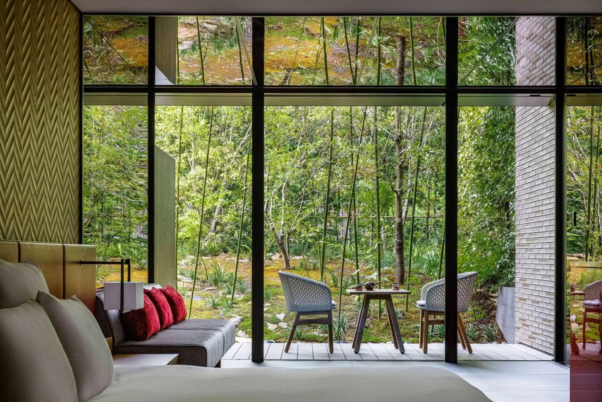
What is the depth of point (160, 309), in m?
4.23
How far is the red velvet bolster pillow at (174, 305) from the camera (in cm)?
464.1
